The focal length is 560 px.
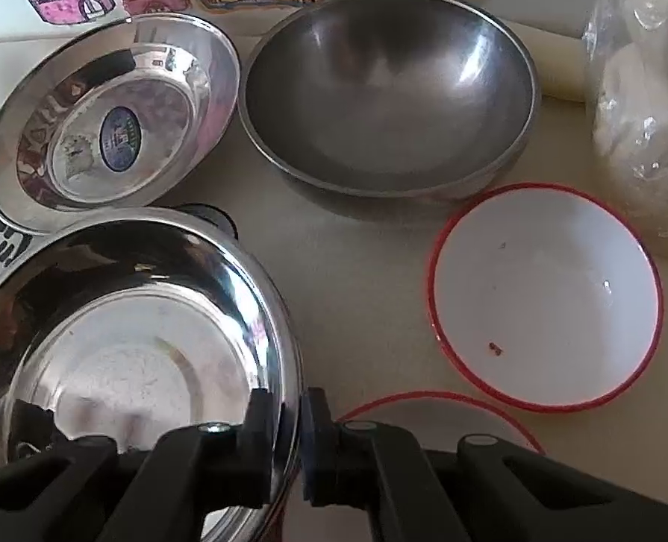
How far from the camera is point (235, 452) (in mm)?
96

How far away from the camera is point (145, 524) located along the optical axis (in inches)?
2.42

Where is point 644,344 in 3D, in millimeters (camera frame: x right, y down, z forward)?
(113, 26, 175)

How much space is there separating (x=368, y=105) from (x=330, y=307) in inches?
3.71

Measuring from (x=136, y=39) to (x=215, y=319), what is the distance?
22.4 centimetres

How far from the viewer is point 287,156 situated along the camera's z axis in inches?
8.86

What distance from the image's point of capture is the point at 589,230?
0.680 feet

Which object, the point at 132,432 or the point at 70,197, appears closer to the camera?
the point at 132,432

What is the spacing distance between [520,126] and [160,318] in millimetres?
159

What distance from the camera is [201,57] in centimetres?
29.8

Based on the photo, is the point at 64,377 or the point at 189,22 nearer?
the point at 64,377

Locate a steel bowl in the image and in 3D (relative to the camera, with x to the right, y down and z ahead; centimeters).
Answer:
(389, 95), at (2.7, -8.1, 24.6)

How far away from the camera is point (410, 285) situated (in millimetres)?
236

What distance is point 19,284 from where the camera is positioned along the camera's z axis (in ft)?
0.599

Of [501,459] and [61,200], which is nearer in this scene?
[501,459]

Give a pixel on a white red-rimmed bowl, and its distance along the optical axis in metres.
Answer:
[546, 297], 0.224 metres

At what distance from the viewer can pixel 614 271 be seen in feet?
0.659

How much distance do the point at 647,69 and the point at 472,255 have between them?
0.339 ft

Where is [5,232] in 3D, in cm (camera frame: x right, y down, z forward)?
(-18.7, -2.3, 27.5)
